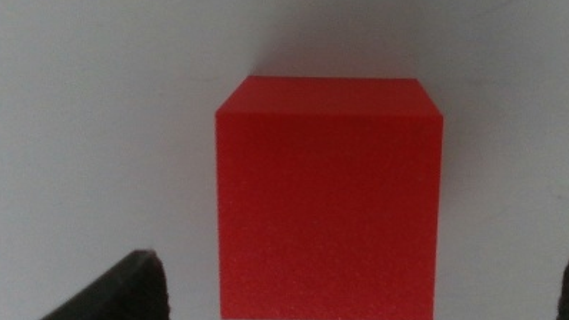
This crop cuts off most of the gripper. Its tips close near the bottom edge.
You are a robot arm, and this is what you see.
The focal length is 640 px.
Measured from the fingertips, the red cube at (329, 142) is 35mm away.
